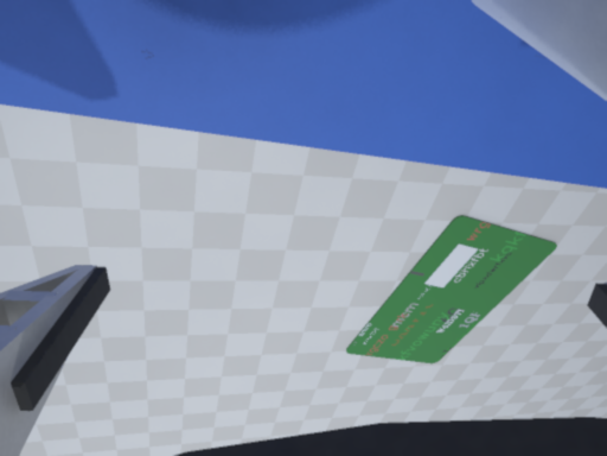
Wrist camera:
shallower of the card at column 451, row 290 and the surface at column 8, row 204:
the surface at column 8, row 204
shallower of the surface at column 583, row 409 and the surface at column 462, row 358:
the surface at column 462, row 358
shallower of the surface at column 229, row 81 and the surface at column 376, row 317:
the surface at column 229, row 81
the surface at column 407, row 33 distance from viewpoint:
118 millimetres
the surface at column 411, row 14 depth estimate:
115 millimetres
